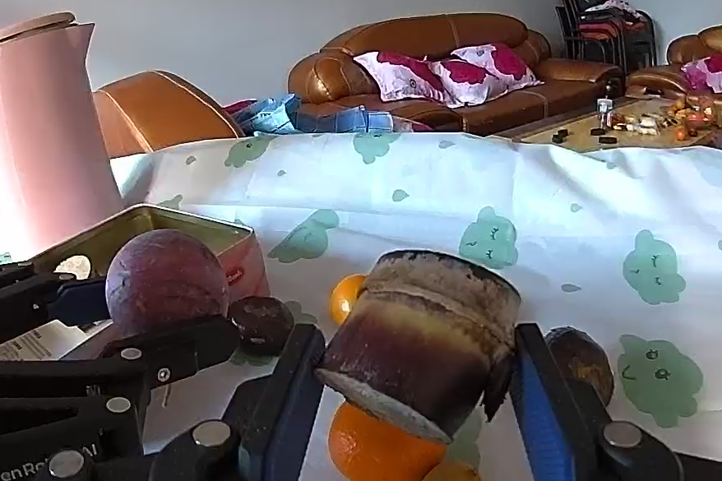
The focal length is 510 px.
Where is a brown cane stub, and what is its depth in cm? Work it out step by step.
Location: (427, 331)
Edge pixels: (356, 301), (489, 375)
Apparent size = √((489 − 356)² + (375 − 301)²) = 152 px
True size ≈ 3.3 cm
Depth = focal length × true size / apparent size = 510 × 3.3 / 152 = 11.1 cm
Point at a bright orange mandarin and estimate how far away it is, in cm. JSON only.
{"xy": [381, 458], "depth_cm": 17.2}
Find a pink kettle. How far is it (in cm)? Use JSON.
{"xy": [25, 79], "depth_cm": 33.5}
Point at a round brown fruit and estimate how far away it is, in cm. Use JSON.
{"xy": [161, 279], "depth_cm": 16.0}
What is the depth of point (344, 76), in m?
2.595
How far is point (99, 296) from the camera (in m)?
0.177
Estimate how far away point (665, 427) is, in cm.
19.4
